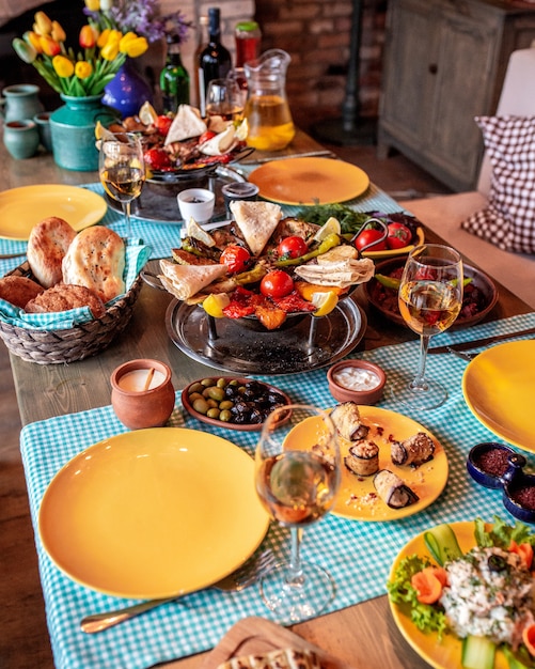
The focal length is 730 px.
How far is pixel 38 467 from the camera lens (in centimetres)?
111

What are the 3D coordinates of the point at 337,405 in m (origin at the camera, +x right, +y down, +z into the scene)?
(0.11, 0.12, 1.19)

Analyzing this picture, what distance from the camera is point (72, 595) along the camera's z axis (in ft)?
2.96

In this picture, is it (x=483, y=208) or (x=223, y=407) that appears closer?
(x=223, y=407)

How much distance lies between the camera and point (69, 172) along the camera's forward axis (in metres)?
2.18

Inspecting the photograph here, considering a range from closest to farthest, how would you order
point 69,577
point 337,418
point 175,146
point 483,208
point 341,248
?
point 69,577, point 337,418, point 341,248, point 175,146, point 483,208

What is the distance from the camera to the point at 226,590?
91 centimetres

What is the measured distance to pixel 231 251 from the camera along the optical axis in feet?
4.47

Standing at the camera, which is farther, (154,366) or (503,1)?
(503,1)

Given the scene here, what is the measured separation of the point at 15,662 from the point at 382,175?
3386mm

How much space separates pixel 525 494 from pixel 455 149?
3.09 m

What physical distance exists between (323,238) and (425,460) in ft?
1.74

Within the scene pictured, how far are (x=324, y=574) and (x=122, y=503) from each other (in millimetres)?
297

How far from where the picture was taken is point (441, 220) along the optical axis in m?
2.59

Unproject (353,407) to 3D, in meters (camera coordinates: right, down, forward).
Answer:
(0.14, 0.12, 1.15)

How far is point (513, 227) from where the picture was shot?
7.77ft

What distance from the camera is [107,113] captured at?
212 centimetres

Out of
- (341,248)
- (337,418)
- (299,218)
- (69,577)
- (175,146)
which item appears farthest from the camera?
(175,146)

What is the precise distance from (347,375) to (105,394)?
16.7 inches

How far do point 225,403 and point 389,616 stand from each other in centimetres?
43

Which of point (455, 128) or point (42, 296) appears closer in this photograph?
point (42, 296)

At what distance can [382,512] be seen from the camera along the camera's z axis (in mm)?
1000

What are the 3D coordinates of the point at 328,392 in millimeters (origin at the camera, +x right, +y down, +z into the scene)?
(107, 102, 1277)
